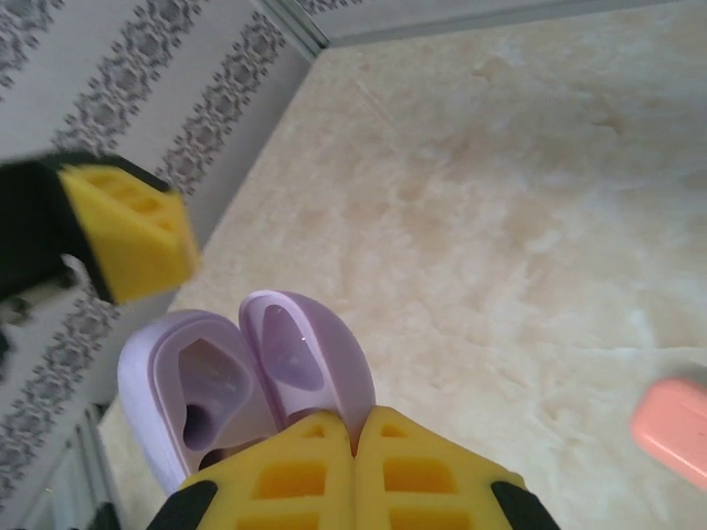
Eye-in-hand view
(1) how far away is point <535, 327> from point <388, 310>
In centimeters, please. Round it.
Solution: 13 centimeters
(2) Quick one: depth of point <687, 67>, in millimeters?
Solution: 310 millimeters
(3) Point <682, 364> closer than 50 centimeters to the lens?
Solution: yes
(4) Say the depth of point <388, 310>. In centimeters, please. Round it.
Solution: 40 centimeters
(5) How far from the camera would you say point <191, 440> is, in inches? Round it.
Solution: 4 inches
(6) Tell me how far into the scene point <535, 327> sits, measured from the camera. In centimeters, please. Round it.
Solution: 30 centimeters
